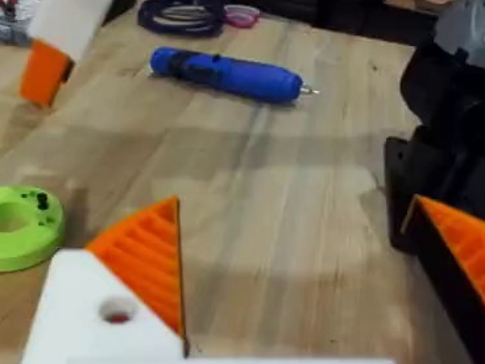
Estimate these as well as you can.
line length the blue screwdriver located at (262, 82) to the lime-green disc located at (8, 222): 36.0 cm
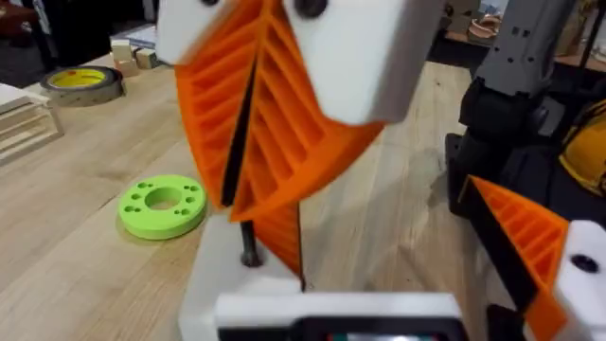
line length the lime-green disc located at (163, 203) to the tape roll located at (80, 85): 33.2 cm
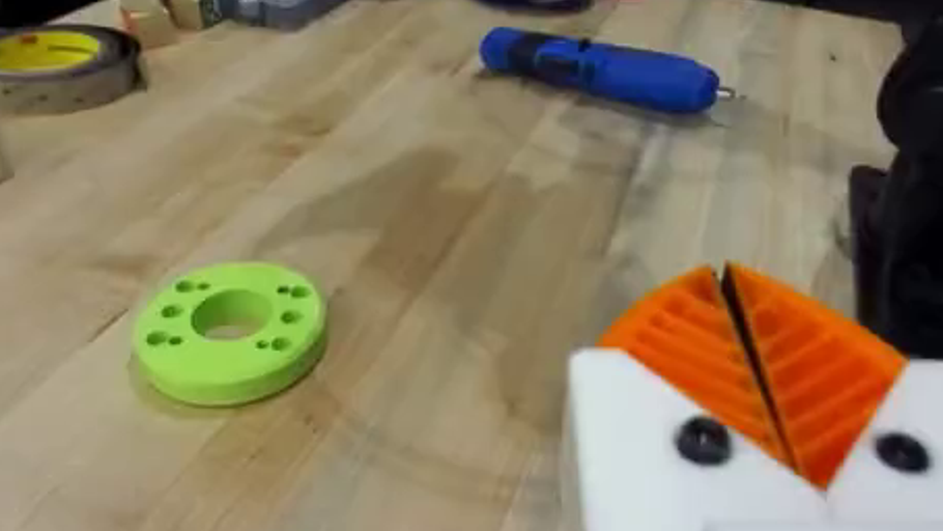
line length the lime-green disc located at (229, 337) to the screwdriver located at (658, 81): 38.2 cm
